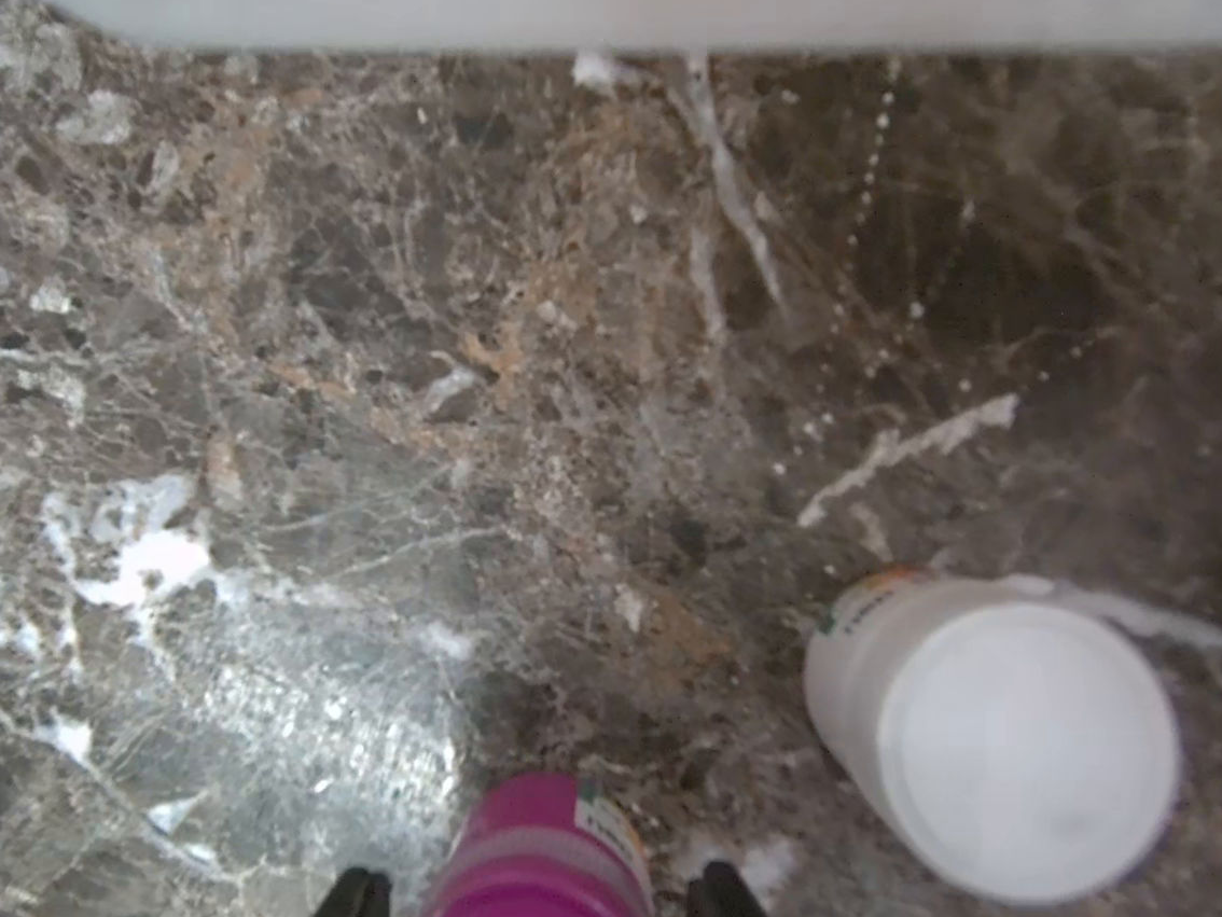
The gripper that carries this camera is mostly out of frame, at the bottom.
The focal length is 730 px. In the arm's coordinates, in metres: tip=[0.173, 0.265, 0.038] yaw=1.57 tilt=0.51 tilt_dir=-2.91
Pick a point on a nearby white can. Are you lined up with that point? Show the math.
Nearby white can: at (1002, 745)
Spot straight below the gripper: (531, 911)
Gap right in the image ~ 0.056 m
Gap up in the image ~ 0.024 m
Image right, in the arm's axes = (cos(yaw), sin(yaw)) = (cos(1.57), sin(1.57)) = (0.001, 1.000)
Image up, in the arm's axes = (-sin(yaw), cos(yaw)) = (-1.000, 0.001)
Move = gap right * image right + gap up * image up = 0.056 * (0.001, 1.000) + 0.024 * (-1.000, 0.001) = (-0.024, 0.056) m
New position = tip + move = (0.173, 0.265) + (-0.024, 0.056) = (0.149, 0.321) m
Length of the move = sqrt((-0.024)**2 + 0.056**2) = 0.061 m
Lined up (within 0.02 m)? 0.061 >= 0.02, so no
